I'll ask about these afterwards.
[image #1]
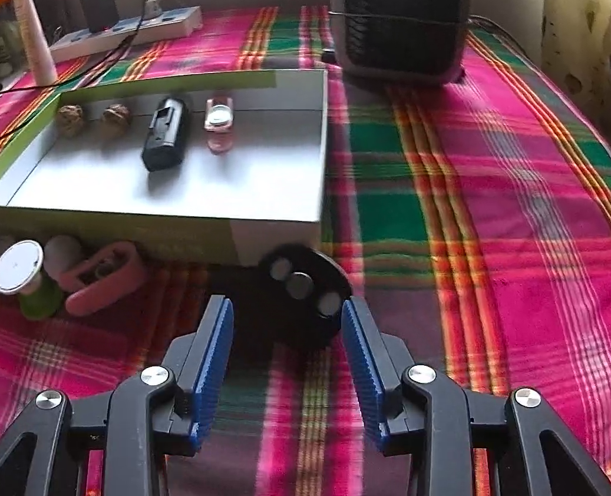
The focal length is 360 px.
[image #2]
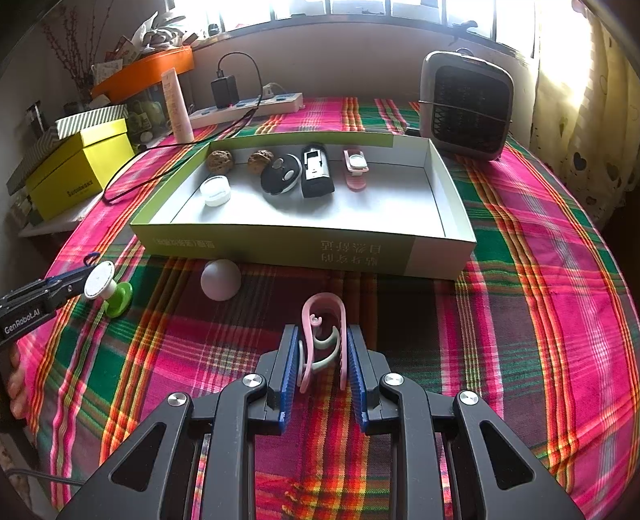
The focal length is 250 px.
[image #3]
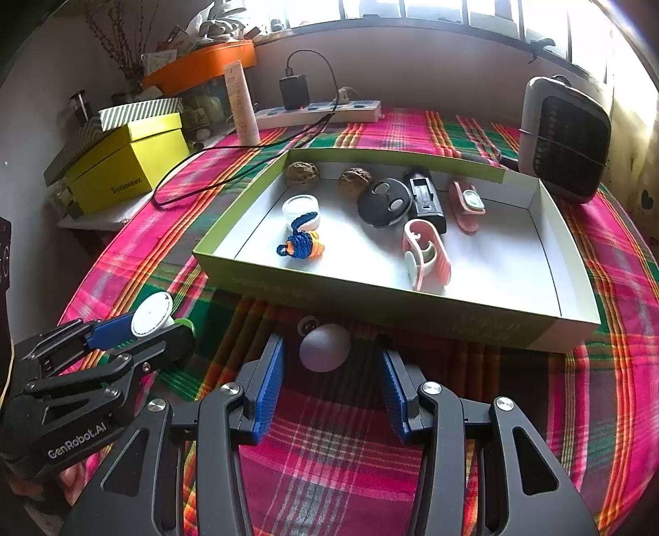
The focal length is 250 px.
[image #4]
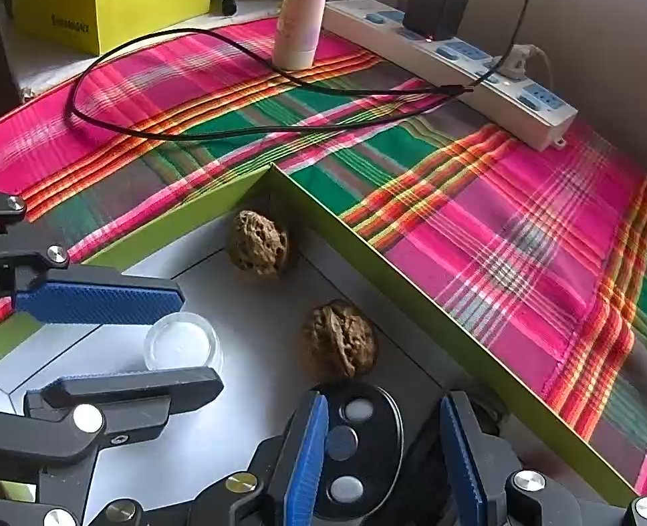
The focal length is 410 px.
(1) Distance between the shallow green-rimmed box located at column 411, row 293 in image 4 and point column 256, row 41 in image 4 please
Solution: ~29.8 cm
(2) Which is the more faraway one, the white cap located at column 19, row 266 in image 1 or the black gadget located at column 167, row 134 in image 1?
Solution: The farther one is the black gadget.
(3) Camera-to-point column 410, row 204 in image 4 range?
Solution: 21.1 cm.
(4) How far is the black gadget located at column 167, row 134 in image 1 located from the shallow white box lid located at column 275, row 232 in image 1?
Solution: My estimate is 12.0 cm.
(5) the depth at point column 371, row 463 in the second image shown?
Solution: Somewhere near 8.4 cm.
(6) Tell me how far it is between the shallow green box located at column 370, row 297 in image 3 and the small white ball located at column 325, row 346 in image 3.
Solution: Best guess: 2.9 cm.
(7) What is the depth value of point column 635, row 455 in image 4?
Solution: 13.6 cm, roughly.
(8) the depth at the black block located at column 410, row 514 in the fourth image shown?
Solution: It's about 10.2 cm away.
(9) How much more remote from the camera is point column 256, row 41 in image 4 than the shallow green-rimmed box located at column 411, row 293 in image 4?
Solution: The gap is 19.0 cm.
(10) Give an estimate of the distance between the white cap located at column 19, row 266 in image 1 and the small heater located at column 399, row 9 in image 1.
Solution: About 31.0 cm.
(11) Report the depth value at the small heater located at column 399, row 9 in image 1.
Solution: Its depth is about 23.3 cm.
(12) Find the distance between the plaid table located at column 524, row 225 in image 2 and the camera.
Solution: Approximately 17.6 cm.
